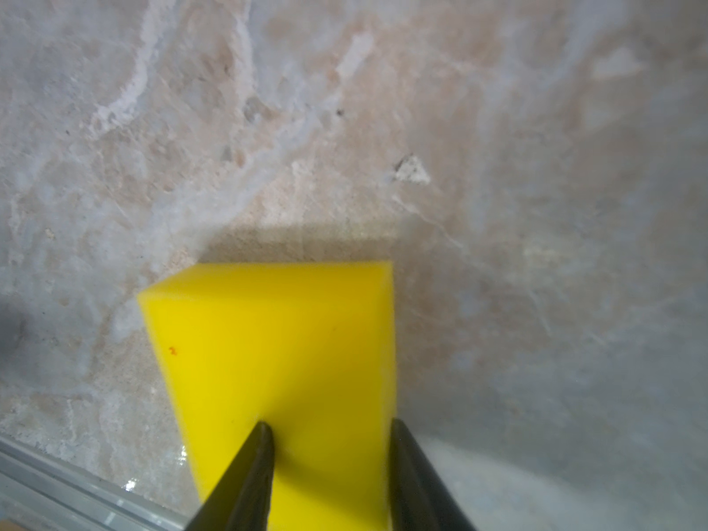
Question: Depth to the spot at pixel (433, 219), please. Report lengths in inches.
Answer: 3 in.

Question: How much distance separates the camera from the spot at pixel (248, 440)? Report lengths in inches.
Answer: 3 in.

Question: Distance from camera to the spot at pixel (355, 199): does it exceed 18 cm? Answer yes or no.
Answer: No.

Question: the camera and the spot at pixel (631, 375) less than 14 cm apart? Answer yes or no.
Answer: Yes.

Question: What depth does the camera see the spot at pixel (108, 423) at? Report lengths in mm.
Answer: 154 mm.

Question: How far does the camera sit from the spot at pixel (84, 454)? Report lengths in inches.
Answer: 7 in.

